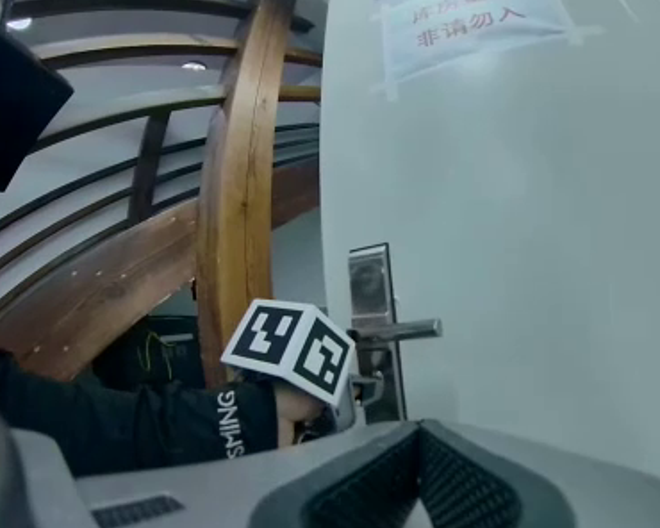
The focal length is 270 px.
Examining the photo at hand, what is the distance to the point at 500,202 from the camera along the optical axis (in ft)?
0.908

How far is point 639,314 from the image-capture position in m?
0.159

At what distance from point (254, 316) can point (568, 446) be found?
380mm

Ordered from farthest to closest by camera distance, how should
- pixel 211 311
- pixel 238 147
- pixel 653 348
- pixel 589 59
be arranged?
pixel 238 147, pixel 211 311, pixel 589 59, pixel 653 348

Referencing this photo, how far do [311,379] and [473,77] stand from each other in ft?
1.421

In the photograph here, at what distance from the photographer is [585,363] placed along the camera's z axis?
194mm

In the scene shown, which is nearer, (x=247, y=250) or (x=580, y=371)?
(x=580, y=371)

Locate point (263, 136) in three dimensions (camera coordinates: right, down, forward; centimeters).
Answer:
(-20.2, -35.7, 76.5)

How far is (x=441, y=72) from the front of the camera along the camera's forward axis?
34.4 cm

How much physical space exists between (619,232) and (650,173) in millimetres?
86

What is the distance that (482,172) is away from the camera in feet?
0.964

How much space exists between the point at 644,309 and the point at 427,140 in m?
0.356

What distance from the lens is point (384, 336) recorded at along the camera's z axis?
0.311 meters

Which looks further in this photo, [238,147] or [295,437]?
[238,147]

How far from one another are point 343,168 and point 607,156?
382 millimetres

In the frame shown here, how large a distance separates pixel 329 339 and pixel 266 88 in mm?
843

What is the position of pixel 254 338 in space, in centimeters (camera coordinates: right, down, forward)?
(-6.7, 6.2, 23.6)

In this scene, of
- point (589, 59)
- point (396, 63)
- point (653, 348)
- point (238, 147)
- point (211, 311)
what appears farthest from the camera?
point (238, 147)

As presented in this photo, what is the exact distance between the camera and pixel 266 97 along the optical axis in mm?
786

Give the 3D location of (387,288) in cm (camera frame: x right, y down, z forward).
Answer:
(7.8, 3.3, 36.3)

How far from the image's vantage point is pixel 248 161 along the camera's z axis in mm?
722

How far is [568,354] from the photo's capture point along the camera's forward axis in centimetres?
20.9
